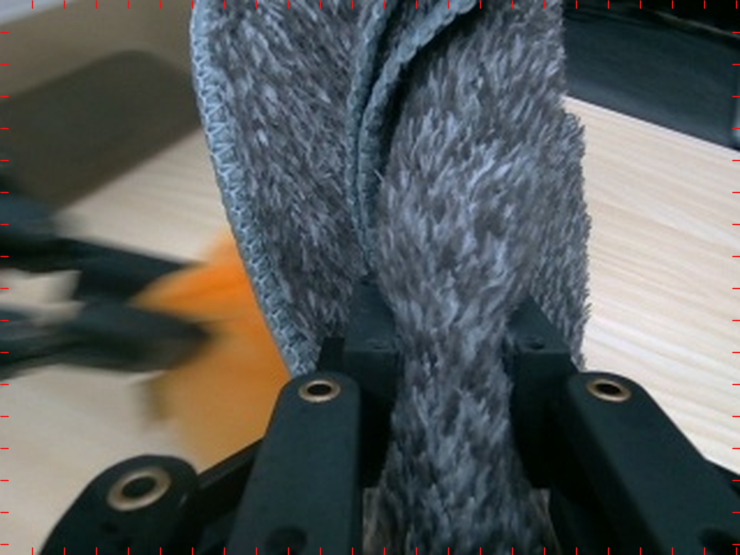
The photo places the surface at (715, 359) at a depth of 28 cm.
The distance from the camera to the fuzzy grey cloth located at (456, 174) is 7 cm.
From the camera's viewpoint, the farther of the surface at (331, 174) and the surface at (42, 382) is the surface at (42, 382).
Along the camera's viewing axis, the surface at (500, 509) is 6 cm out.
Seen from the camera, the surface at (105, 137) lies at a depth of 35 cm.
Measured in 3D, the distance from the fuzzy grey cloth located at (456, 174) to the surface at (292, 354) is 4 cm.
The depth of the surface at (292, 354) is 9 cm.
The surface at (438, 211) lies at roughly 7 cm from the camera.
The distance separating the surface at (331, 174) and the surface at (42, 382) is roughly 23 cm.
